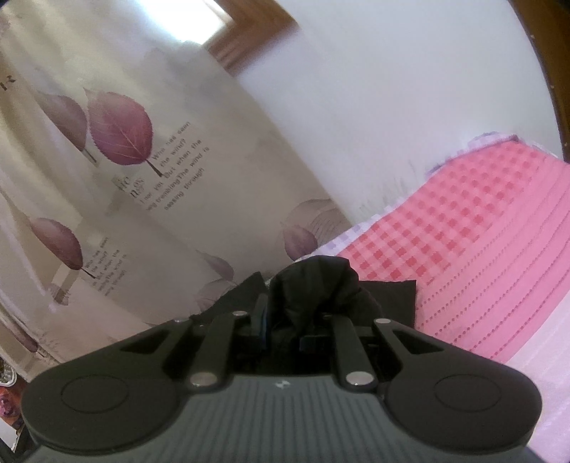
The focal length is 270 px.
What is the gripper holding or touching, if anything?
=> The gripper appears to be holding a bunched-up piece of black fabric.
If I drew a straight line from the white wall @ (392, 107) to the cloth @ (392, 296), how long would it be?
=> 0.295 meters
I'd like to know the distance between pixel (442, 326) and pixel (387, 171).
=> 0.282 meters
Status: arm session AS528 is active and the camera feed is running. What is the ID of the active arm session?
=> The active arm session is AS528.
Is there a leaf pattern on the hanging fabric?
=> Yes, it has leaf shapes on it.
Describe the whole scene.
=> The view is tilted and shows a room with a plain white wall and a pale curtain printed with dark reddish leaves. A pink and white checked cover lies on the right, with dark fabric resting beside it. Black gripper parts fill the bottom of the picture.
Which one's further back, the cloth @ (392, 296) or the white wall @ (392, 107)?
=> the white wall
